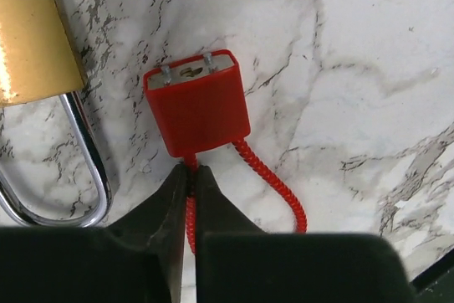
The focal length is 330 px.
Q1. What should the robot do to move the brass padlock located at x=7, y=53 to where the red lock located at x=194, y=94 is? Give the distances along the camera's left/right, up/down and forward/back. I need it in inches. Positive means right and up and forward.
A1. 2.2, -0.4, 0.6

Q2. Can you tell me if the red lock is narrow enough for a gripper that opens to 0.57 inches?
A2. No.

